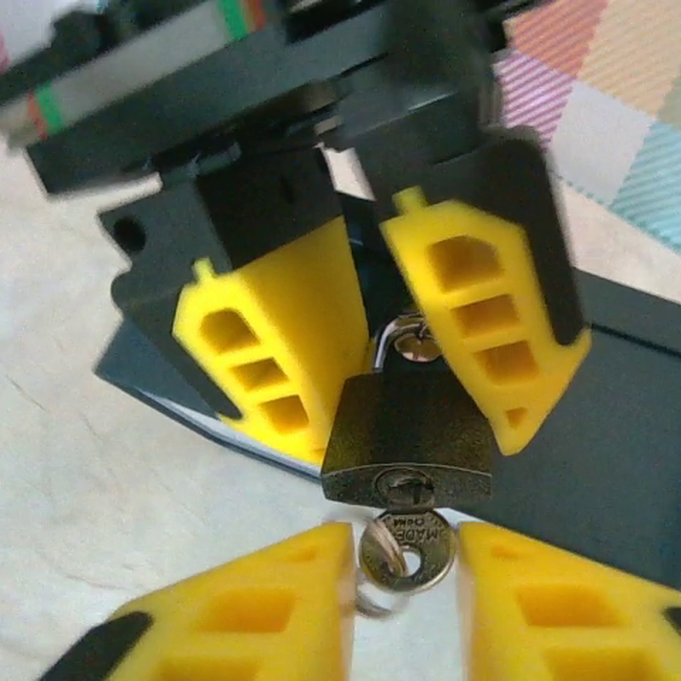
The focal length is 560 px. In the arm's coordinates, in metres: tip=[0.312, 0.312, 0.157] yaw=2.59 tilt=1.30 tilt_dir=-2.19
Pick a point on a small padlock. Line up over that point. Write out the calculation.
Small padlock: pixel (410, 447)
Where the gripper would land: (395, 574)
Offset right in the picture ≈ -0.001 m
Offset up in the picture ≈ 0.016 m
Picture right, in the arm's axes = (cos(yaw), sin(yaw)) = (cos(2.59), sin(2.59)) = (-0.852, 0.524)
Picture up, in the arm's axes = (-sin(yaw), cos(yaw)) = (-0.524, -0.852)
Move = offset right × picture right + offset up × picture up = -0.001 × (-0.852, 0.524) + 0.016 × (-0.524, -0.852) = (-0.008, -0.014) m
New position = tip + move = (0.312, 0.312) + (-0.008, -0.014) = (0.304, 0.298) m
Length of the move = √((-0.008)² + (-0.014)²) = 0.016 m
Lined up already (within 0.02 m)? 0.016 < 0.02, so yes
